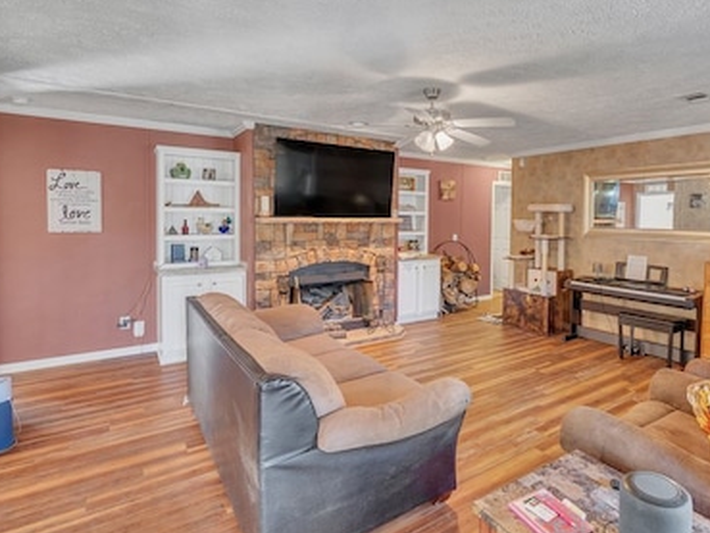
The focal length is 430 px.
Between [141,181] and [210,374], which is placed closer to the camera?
[210,374]

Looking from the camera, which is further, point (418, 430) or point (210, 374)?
point (210, 374)

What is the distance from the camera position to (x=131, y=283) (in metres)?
5.13

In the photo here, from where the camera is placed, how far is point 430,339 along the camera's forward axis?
5.31 metres

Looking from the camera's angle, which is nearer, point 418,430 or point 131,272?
point 418,430

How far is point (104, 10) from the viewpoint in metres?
2.24

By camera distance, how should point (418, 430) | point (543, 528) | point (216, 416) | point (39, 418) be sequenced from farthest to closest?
point (39, 418)
point (216, 416)
point (418, 430)
point (543, 528)

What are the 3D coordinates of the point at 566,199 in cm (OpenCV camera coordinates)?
(292, -93, 535)

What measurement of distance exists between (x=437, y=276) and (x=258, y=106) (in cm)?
352

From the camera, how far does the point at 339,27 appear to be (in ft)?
7.10

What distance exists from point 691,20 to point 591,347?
3.85 m

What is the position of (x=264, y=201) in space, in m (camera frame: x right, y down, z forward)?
(-0.91, -0.77, 4.94)

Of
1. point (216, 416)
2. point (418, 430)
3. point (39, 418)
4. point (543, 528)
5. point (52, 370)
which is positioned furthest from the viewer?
point (52, 370)

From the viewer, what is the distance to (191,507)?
2.59m

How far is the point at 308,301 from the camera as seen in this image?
5.54 meters

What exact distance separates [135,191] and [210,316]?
2.80 metres

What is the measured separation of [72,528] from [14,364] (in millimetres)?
2872

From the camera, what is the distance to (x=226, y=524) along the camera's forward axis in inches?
95.8

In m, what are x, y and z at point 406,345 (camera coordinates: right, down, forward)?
(0.68, 0.87, 5.12)

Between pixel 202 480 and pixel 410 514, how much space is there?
122 cm

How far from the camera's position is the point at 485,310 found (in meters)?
6.71

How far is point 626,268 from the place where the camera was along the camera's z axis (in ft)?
15.1

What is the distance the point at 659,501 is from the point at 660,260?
428cm
